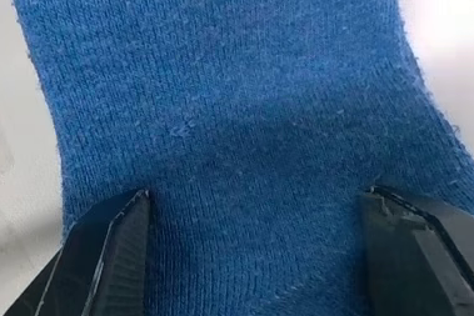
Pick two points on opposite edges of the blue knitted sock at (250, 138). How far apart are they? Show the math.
True span ≈ 7.8 cm
Opposite edges: (64, 190), (425, 90)
Apparent span = √((425 − 64)² + (190 − 90)²) = 375 px
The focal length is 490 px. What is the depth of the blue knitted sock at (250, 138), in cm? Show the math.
Distance = focal length × true span ÷ apparent span = 490 × 7.8 ÷ 375 = 10.2 cm
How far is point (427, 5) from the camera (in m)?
0.11
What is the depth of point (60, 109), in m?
0.10
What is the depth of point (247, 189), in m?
0.10
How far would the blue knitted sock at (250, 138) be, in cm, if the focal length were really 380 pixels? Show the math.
Distance = focal length × true span ÷ apparent span = 380 × 7.8 ÷ 375 = 7.9 cm
